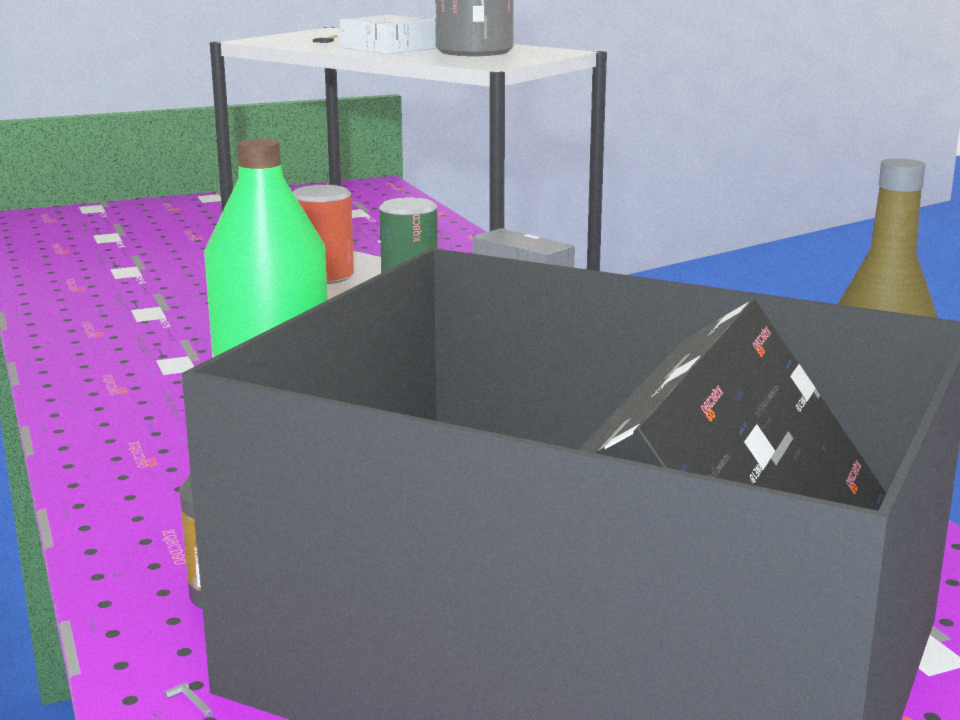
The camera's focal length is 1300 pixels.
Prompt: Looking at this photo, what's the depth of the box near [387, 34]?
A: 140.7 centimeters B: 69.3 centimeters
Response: A

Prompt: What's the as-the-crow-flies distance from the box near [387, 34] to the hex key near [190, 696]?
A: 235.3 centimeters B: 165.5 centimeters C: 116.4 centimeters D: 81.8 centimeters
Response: D

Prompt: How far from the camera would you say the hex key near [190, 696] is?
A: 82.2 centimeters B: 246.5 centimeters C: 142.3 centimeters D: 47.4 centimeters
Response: A

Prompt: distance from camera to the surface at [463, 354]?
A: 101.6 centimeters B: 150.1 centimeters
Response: A

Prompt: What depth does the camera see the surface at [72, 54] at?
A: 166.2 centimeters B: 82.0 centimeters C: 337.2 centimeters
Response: C

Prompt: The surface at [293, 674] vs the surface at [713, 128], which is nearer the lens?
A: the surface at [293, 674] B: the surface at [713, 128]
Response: A

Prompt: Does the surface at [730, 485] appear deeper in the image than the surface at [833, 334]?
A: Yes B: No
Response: B

